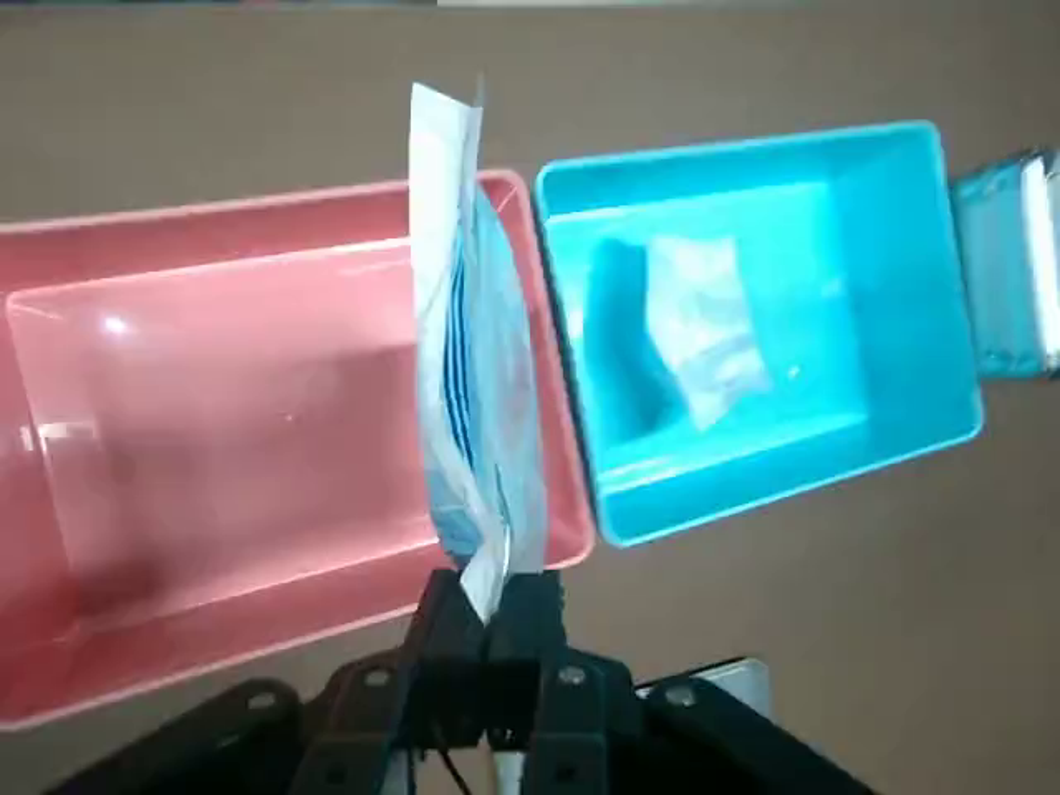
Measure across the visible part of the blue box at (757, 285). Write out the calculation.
True size ≈ 24.1 cm
Opposite edges: (732, 142), (794, 494)
Apparent size = sqrt((794 - 732)^2 + (494 - 142)^2) = 357 px
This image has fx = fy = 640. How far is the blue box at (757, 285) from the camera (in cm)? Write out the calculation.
Depth = focal length * true size / apparent size = 640 * 24.1 / 357 = 43.2 cm
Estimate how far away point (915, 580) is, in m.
0.60
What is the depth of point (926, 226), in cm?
48.8
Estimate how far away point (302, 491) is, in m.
0.43
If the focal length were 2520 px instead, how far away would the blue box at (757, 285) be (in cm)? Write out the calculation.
Depth = focal length * true size / apparent size = 2520 * 24.1 / 357 = 170.1 cm
